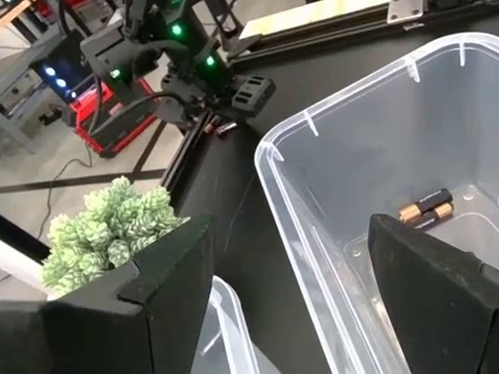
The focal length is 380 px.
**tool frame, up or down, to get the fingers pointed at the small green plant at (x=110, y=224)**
Move the gripper down.

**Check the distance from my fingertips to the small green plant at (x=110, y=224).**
29 cm, roughly.

